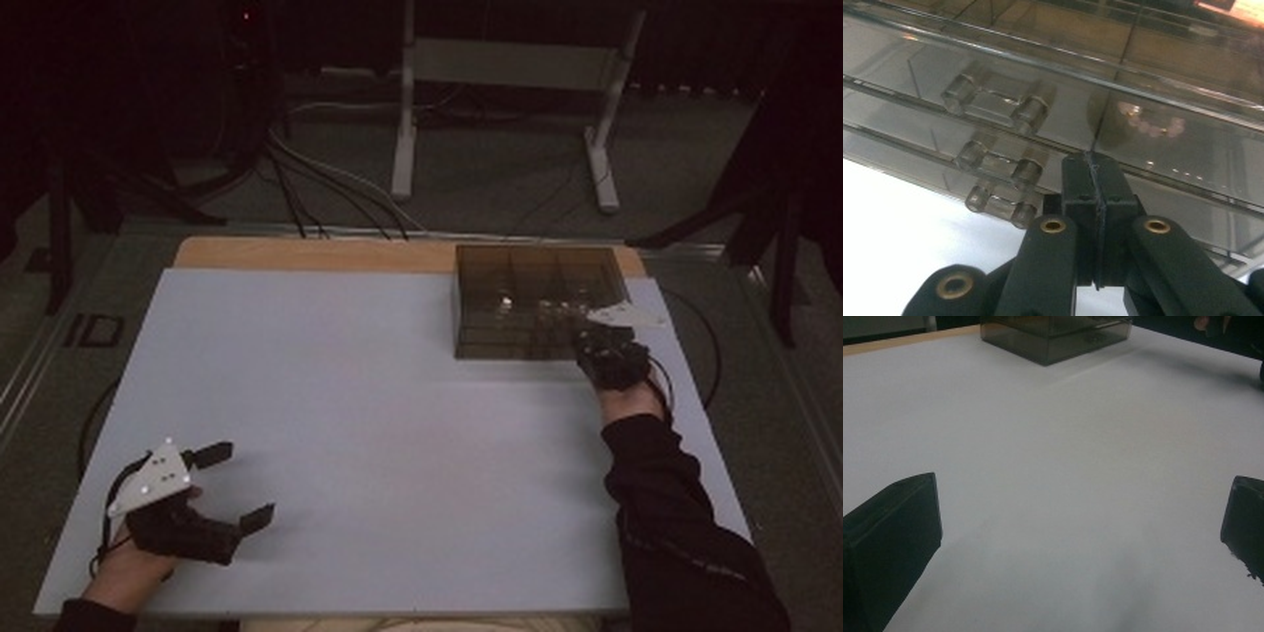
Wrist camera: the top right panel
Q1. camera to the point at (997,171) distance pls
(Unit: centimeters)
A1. 13.9 centimeters

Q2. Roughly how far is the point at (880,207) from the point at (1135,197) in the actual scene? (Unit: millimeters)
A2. 149 millimeters

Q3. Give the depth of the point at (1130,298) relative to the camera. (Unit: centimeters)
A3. 7.3 centimeters

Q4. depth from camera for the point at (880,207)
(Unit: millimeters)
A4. 169 millimeters

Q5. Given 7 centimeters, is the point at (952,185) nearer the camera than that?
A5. No

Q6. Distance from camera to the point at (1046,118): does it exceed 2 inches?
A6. Yes

